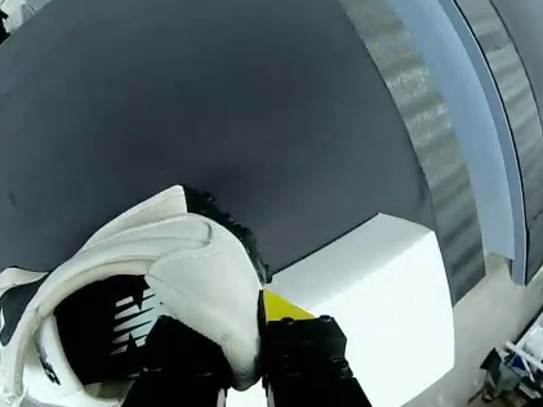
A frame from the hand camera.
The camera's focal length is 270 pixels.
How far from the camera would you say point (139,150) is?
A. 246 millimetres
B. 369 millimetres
B
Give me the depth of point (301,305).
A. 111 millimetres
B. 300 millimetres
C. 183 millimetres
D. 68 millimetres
B
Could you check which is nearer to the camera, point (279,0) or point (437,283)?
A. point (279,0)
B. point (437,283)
B
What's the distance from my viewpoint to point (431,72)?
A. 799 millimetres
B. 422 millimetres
B
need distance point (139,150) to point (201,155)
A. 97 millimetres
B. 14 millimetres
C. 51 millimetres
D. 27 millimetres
A
